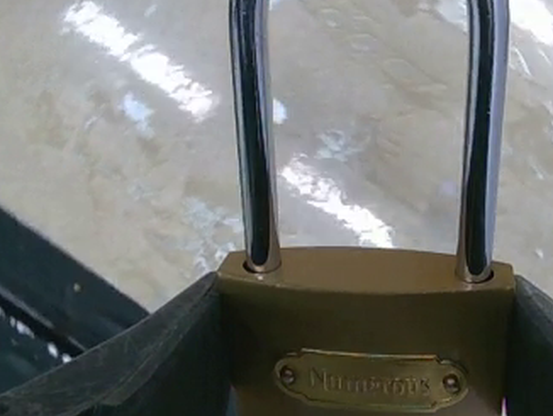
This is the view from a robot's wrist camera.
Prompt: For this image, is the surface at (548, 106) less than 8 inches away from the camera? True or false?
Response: False.

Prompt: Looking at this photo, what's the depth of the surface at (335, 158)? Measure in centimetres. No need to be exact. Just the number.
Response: 28

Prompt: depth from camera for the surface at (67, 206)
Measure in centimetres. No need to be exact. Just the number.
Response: 31

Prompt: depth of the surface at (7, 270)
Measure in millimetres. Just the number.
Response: 321

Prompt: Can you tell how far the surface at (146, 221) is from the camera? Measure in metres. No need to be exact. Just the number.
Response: 0.30

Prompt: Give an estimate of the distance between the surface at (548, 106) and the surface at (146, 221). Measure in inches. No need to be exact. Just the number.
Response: 7

